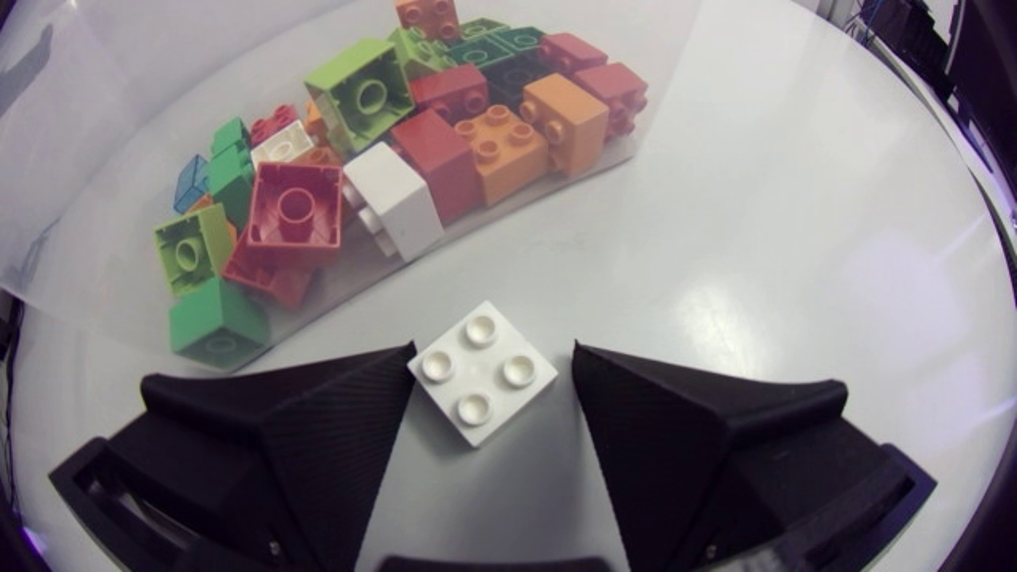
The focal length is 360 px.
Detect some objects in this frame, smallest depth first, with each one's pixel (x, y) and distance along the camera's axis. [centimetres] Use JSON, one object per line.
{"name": "orange toy brick", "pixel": [437, 19], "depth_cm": 6.5}
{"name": "lime green toy brick", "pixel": [418, 56], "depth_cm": 7.1}
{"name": "lime green toy brick", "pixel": [363, 92], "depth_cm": 7.1}
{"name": "red toy brick", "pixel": [460, 92], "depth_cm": 8.5}
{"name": "red toy brick", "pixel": [566, 54], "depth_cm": 9.0}
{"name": "white toy brick", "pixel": [482, 371], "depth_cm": 9.2}
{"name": "lime green toy brick", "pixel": [216, 324], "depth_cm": 9.5}
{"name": "red toy brick", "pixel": [433, 148], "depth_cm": 9.7}
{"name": "white toy brick", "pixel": [391, 199], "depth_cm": 10.4}
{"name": "red toy brick", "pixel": [286, 286], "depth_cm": 10.6}
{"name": "red toy brick", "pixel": [615, 85], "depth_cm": 10.9}
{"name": "orange toy brick", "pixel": [509, 154], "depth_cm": 11.5}
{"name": "orange toy brick", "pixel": [574, 123], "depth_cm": 11.7}

